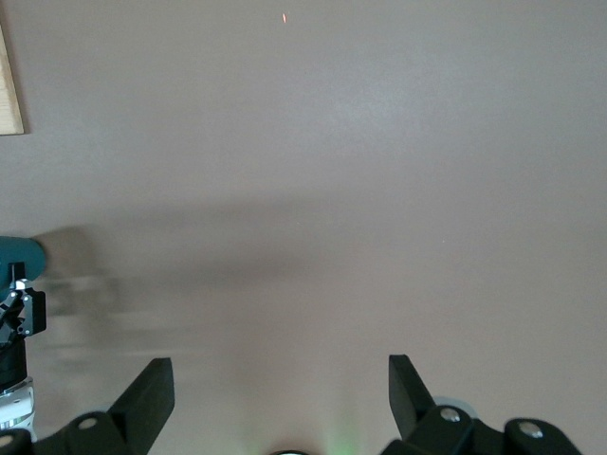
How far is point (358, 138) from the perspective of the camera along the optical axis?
0.556 m

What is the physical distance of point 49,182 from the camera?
0.584 meters

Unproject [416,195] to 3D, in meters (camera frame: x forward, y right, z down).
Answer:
(0.572, 0.173, -0.052)

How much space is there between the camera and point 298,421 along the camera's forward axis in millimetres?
668

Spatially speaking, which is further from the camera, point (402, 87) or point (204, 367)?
point (204, 367)

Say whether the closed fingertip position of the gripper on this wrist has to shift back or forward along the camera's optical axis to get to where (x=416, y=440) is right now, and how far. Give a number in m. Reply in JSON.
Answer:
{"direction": "back", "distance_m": 0.072}

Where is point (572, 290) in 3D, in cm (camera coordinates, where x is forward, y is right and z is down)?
(59.8, 43.9, 10.1)

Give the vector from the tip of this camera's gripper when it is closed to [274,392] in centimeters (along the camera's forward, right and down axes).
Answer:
(49.2, -4.5, 23.5)

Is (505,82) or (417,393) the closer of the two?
(417,393)

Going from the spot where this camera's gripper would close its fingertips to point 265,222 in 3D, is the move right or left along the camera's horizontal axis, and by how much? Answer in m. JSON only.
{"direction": "left", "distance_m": 0.054}

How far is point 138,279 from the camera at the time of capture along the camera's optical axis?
61.6 centimetres

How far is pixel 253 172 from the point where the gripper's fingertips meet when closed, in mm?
440

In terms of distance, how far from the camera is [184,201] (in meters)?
0.585

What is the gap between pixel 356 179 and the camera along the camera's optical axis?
22.44 inches

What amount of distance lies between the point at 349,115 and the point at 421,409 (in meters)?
0.493

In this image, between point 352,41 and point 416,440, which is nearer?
point 416,440

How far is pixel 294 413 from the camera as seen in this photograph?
664 millimetres

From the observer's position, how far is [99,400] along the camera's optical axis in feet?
2.200

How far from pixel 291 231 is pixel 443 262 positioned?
0.251 meters

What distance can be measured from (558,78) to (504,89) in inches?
3.05

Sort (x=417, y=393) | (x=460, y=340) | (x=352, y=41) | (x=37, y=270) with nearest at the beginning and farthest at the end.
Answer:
1. (x=417, y=393)
2. (x=352, y=41)
3. (x=37, y=270)
4. (x=460, y=340)

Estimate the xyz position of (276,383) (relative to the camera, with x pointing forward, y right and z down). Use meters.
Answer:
(0.652, -0.052, 0.275)

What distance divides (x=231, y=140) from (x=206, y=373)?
16.12 inches

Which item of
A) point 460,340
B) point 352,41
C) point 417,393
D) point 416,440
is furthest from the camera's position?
point 460,340

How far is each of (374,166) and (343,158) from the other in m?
0.048

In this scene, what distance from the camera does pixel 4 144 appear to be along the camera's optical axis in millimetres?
571

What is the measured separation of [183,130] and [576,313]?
704 millimetres
